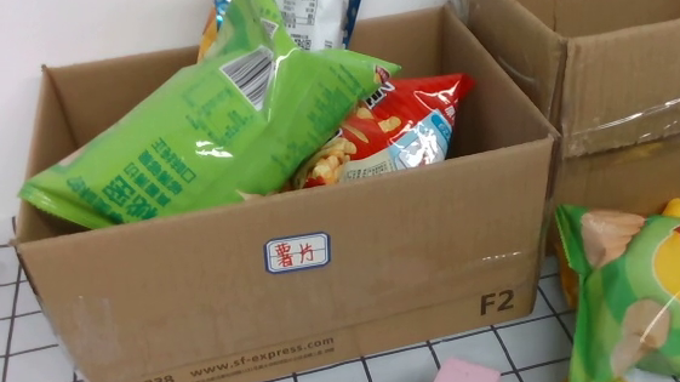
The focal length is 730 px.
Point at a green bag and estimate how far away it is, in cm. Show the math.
Position in the image: (676, 291)
Edges: (666, 216), (666, 374)
Size in the image = 374 - 216 = 158 px
True size ~ 10.1 cm
Depth = focal length * true size / size in the image = 730 * 10.1 / 158 = 46.7 cm
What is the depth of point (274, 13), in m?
0.407
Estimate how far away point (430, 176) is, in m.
0.415
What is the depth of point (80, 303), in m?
0.404
